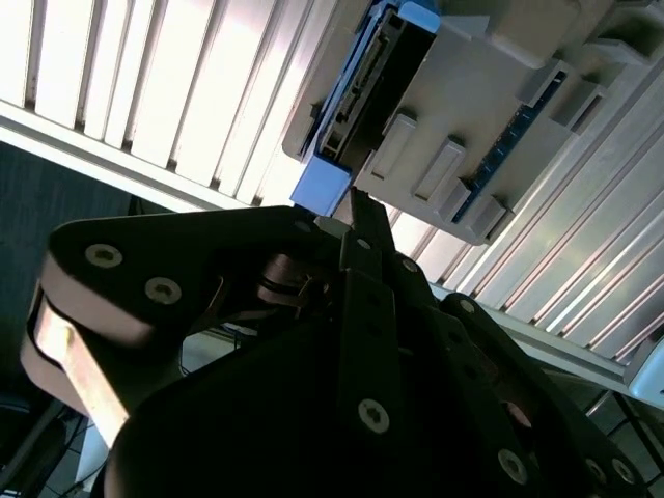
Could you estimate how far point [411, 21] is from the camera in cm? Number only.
15.7

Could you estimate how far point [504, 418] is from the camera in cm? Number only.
7.6

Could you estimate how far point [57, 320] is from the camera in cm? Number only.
7.4

